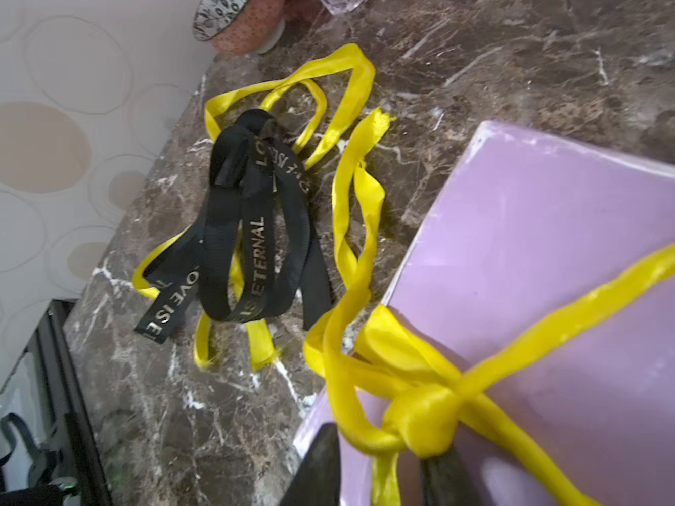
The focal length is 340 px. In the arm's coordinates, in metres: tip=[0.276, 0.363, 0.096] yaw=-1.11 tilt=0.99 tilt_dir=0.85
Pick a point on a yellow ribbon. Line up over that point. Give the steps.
Yellow ribbon: at (419, 417)
Going straight down, the gripper lands at: (380, 437)
Offset right in the image: about 0.018 m
Offset up in the image: about 0.005 m
Image right, in the arm's axes = (cos(yaw), sin(yaw)) = (cos(-1.11), sin(-1.11)) = (0.445, -0.896)
Image up, in the arm's axes = (-sin(yaw), cos(yaw)) = (0.896, 0.445)
Move = offset right * image right + offset up * image up = 0.018 * (0.445, -0.896) + 0.005 * (0.896, 0.445) = (0.012, -0.014) m
Goal = tip + move = (0.276, 0.363) + (0.012, -0.014) = (0.288, 0.349) m
Distance to move = sqrt(0.012^2 + (-0.014)^2) = 0.018 m
Lined up to begin with (within 0.02 m)? 0.018 < 0.02, so yes
